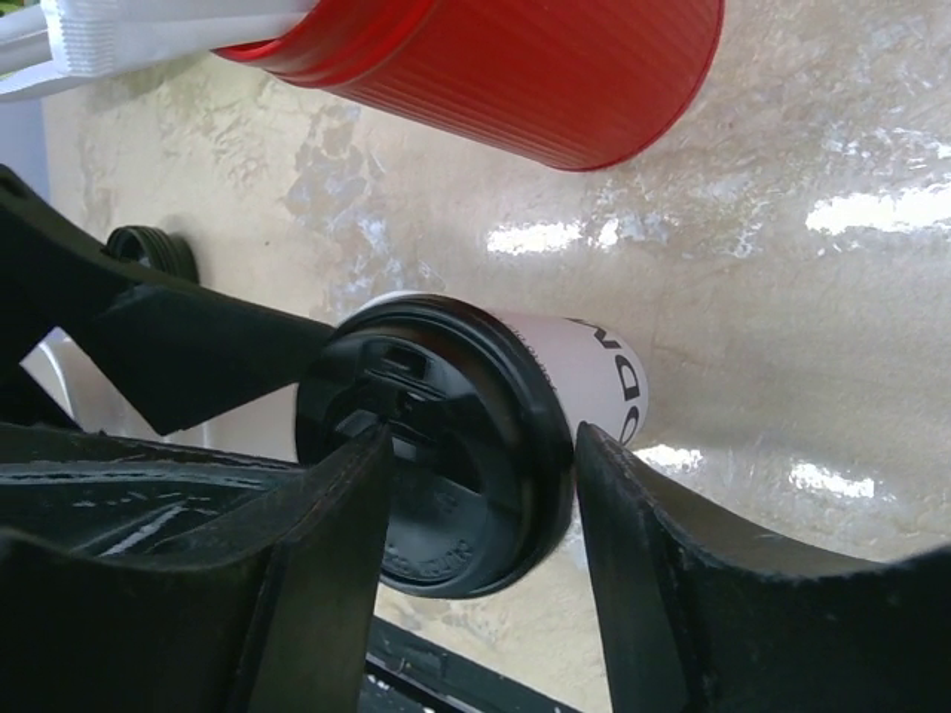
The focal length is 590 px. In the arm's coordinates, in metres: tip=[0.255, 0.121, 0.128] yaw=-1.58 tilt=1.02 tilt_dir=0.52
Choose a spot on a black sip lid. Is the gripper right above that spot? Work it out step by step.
Black sip lid: pixel (427, 364)
Spot straight below the gripper: (481, 435)
Gap right in the image ≈ -0.008 m
Gap up in the image ≈ 0.019 m
Image right, in the arm's axes = (cos(yaw), sin(yaw)) = (cos(-1.58), sin(-1.58)) = (-0.009, -1.000)
Image up, in the arm's axes = (-sin(yaw), cos(yaw)) = (1.000, -0.009)
Move = gap right * image right + gap up * image up = -0.008 * (-0.009, -1.000) + 0.019 * (1.000, -0.009) = (0.019, 0.008) m
Goal = tip + move = (0.255, 0.121) + (0.019, 0.008) = (0.274, 0.129) m
Length of the move = sqrt(0.019^2 + 0.008^2) = 0.021 m
Lined up (within 0.02 m)? 0.021 >= 0.02, so no
